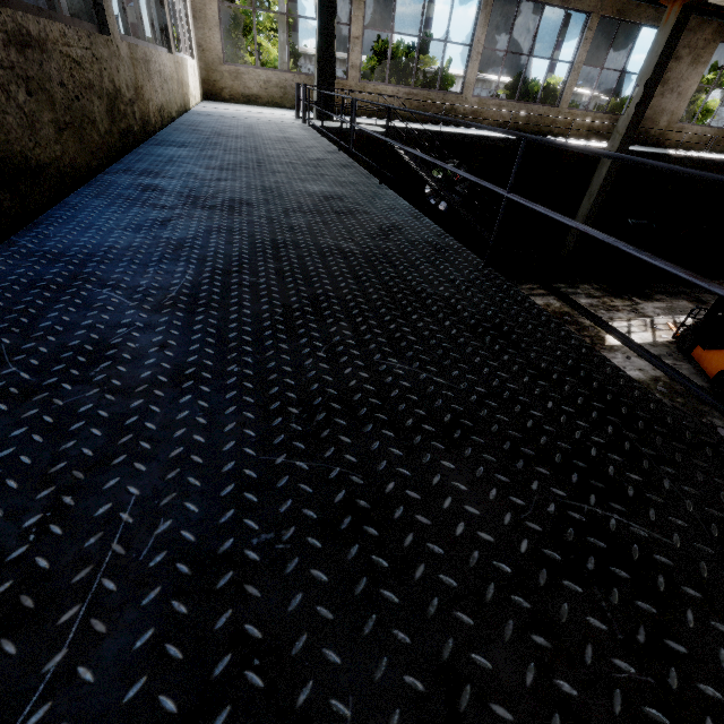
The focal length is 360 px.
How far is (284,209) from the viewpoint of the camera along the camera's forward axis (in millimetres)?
2656

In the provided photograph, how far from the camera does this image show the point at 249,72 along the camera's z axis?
1084 centimetres

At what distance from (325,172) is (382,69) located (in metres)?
26.1

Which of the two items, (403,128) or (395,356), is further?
(403,128)

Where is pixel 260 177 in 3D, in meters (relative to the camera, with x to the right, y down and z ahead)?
(-0.96, -1.76, 3.44)

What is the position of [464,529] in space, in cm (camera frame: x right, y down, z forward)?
(23, 38, 81)

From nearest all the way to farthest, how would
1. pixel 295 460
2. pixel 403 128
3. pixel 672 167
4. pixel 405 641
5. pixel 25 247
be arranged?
1. pixel 405 641
2. pixel 295 460
3. pixel 672 167
4. pixel 25 247
5. pixel 403 128

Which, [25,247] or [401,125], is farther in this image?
[401,125]

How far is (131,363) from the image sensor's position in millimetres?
1146

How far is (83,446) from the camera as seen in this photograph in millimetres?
887

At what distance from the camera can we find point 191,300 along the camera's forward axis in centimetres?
149

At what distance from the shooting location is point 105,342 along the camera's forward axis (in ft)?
4.00

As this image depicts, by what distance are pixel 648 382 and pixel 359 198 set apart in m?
8.83

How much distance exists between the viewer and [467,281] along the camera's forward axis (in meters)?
1.94

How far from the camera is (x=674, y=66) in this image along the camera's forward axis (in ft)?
45.3

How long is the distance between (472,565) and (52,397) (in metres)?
1.16

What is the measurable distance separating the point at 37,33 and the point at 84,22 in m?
1.27

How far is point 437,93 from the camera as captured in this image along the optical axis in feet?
40.6

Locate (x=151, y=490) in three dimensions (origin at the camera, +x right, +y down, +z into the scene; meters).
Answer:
(-0.47, 0.29, 0.81)

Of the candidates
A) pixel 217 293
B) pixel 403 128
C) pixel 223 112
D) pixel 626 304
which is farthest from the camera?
pixel 626 304

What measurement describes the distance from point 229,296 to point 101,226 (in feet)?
3.72

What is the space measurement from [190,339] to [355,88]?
13650mm

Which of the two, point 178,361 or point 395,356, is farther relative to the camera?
point 395,356
